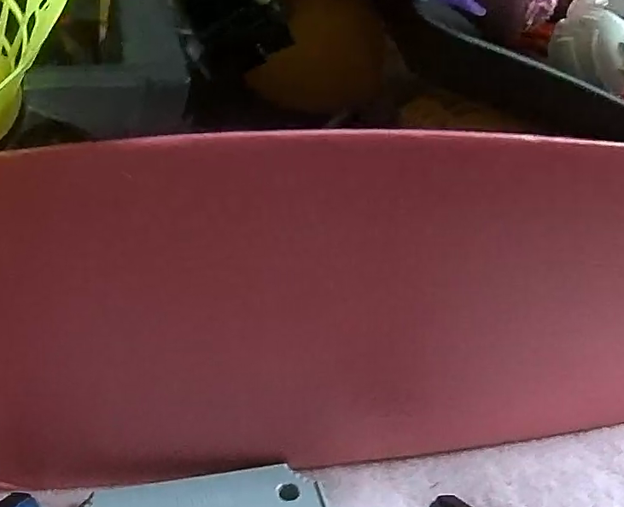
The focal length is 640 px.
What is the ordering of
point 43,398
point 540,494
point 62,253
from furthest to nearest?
point 540,494, point 43,398, point 62,253

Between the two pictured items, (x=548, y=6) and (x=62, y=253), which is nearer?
(x=62, y=253)

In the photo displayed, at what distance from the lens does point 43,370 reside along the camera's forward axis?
119mm

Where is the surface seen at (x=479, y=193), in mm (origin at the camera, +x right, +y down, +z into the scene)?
(30, -11, 112)

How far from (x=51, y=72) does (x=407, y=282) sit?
2.93 inches

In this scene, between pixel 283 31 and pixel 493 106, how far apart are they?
4.0cm

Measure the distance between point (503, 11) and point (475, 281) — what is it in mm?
63

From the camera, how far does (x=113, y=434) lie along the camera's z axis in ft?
0.441

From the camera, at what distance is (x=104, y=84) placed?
0.088m

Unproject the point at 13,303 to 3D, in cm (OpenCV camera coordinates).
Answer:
(-5.4, 0.8, 10.7)

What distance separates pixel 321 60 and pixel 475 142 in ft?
0.109

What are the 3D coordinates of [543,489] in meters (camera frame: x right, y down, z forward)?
(0.063, 0.060, 0.155)

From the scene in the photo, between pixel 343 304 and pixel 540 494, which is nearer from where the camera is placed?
pixel 343 304

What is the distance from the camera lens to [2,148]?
93 millimetres

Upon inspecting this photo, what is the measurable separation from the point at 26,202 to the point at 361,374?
0.078 meters

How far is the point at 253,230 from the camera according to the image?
0.355ft

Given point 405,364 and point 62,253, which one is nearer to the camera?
point 62,253

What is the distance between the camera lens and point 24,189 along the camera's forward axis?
94 millimetres

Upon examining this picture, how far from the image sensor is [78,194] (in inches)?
3.82

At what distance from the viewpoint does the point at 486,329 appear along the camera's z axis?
0.444ft

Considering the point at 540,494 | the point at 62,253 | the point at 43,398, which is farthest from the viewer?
the point at 540,494

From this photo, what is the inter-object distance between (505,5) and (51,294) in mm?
115

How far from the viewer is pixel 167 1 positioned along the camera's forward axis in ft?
0.332
